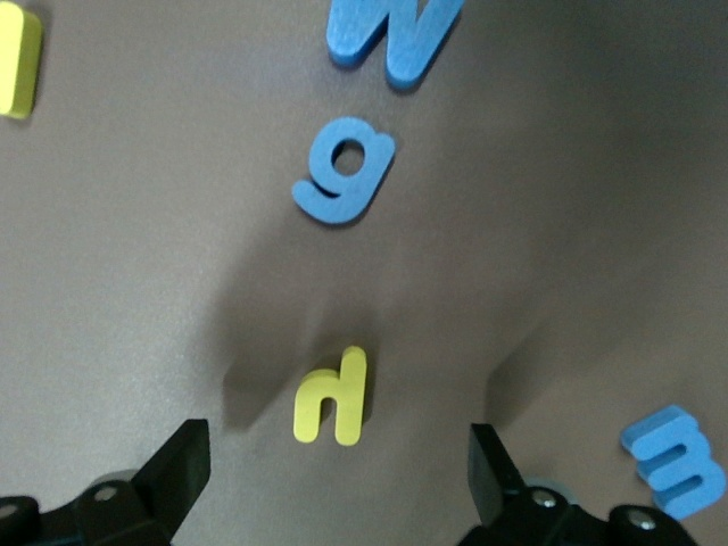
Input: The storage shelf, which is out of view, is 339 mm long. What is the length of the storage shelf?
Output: The storage shelf is 339 mm long.
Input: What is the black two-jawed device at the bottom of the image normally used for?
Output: Grasping and holding objects.
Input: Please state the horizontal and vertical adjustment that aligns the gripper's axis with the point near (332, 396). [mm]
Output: left 1 mm, then up 24 mm
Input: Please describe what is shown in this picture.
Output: Several blue and yellow letter-shaped pieces lie on a plain greyish surface, with the two black jaws of a gripper visible at the bottom edge.
